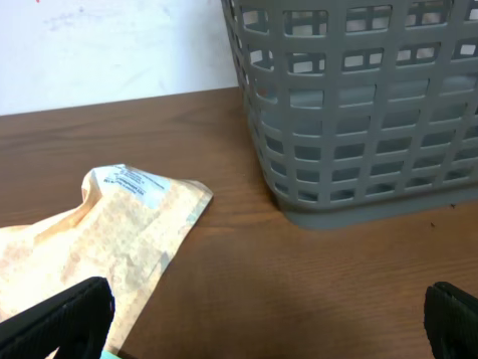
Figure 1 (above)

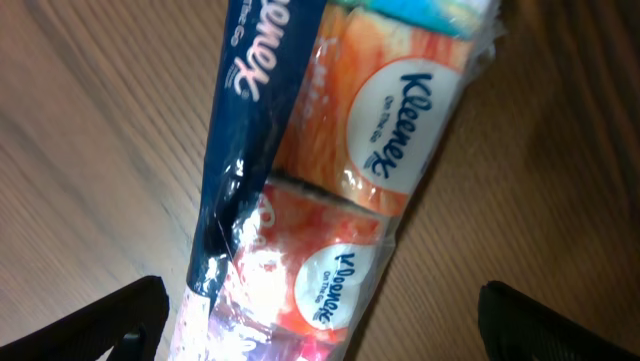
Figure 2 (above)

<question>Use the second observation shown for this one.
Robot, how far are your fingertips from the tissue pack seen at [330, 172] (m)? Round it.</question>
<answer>0.04 m.</answer>
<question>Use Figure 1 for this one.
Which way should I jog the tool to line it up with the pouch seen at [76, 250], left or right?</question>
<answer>Left.</answer>
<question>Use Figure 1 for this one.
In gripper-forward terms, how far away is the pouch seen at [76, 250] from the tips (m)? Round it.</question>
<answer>0.14 m.</answer>
